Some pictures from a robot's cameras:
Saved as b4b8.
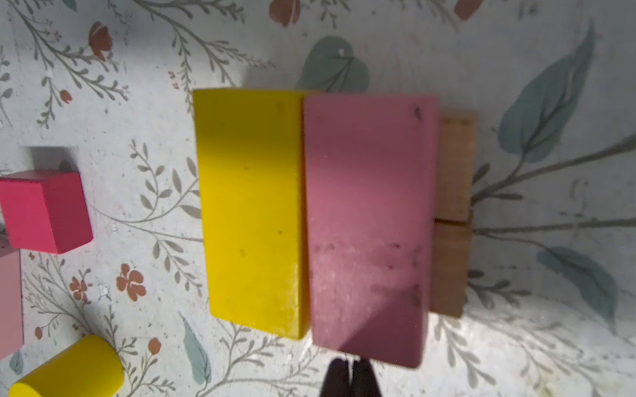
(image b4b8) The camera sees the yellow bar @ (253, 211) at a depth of 0.093 m.
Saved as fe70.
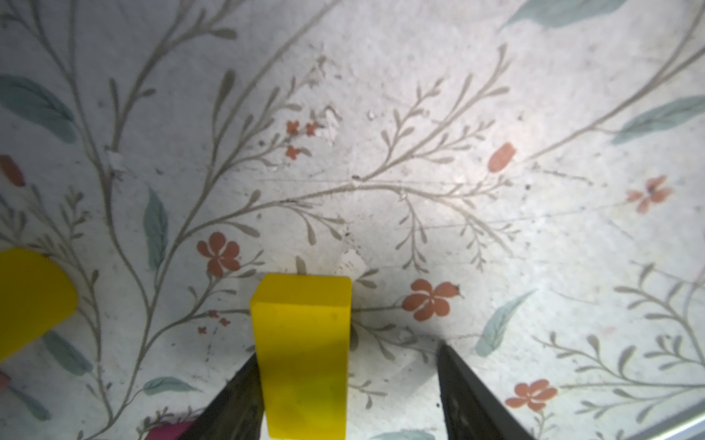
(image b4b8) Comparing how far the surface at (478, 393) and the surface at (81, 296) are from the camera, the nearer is the surface at (478, 393).
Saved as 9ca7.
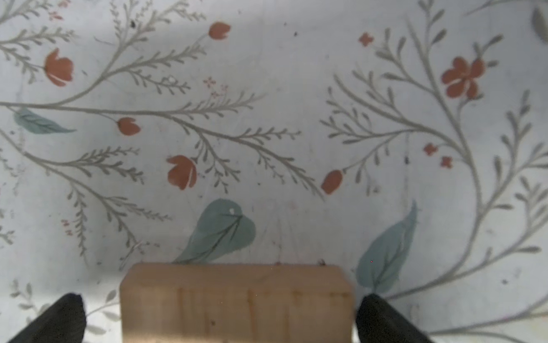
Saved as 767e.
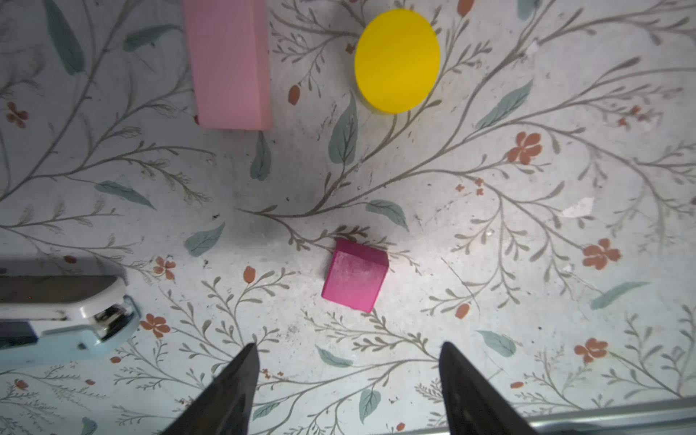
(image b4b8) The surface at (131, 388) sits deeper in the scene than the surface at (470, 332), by 0.081 m.
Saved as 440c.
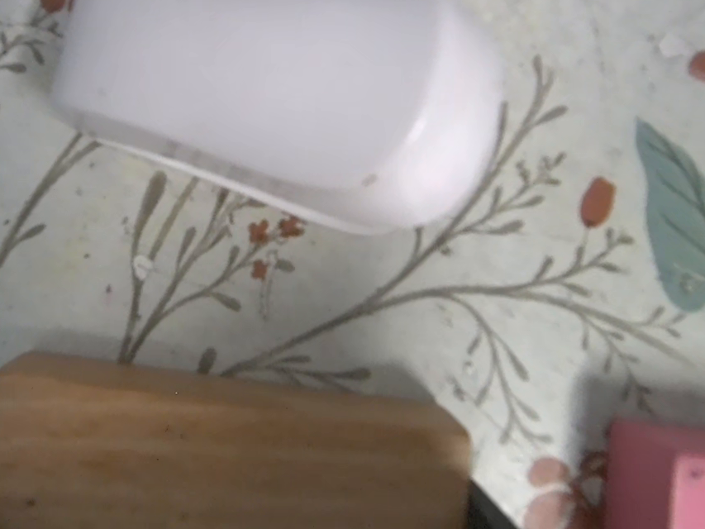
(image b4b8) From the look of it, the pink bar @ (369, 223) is 0.080 m from the camera.
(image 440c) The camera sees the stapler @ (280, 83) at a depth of 0.058 m.
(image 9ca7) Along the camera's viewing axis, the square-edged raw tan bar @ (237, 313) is 0.093 m out.
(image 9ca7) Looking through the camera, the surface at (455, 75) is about 0.101 m away.
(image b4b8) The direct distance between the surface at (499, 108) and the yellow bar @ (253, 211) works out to 0.068 m.
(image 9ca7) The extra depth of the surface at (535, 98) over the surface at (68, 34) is 0.021 m.
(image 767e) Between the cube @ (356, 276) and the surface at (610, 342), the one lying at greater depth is the surface at (610, 342).
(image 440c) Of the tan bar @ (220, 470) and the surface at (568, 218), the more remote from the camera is the surface at (568, 218).
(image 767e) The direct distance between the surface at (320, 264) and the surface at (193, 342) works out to 0.111 m.
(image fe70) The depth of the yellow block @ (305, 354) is 0.080 m.
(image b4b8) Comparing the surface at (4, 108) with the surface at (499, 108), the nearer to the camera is the surface at (499, 108).
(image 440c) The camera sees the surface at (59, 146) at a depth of 0.091 m.
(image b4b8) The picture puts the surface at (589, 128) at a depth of 0.080 m.
